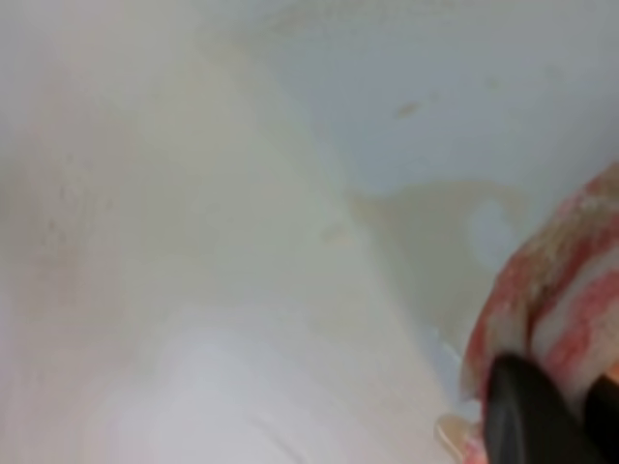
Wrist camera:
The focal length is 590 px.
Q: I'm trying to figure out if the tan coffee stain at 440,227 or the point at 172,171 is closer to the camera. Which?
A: the tan coffee stain at 440,227
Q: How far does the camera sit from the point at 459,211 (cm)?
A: 16.6 centimetres
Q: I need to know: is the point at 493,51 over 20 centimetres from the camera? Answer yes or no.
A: no
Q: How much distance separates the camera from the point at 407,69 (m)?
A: 0.174 metres
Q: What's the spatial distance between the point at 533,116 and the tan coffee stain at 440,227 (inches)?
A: 1.5 inches
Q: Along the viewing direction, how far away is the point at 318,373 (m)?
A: 0.188 metres
